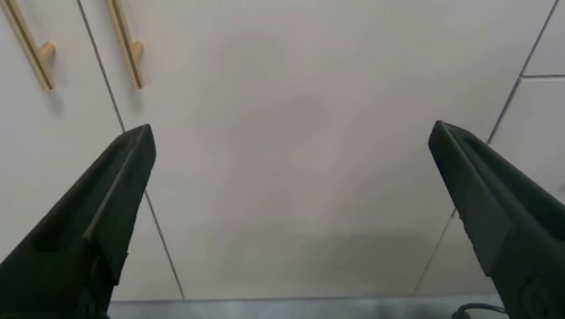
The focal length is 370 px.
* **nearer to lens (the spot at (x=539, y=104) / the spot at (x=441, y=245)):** The spot at (x=539, y=104).
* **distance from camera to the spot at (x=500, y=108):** 0.363 metres.
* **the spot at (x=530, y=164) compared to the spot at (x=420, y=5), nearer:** The spot at (x=420, y=5).
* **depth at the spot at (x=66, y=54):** 0.285 metres.
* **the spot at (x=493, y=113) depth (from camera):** 0.366 metres.
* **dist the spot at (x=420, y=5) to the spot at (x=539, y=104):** 0.178 metres.
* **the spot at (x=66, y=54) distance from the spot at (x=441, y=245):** 0.528 metres.
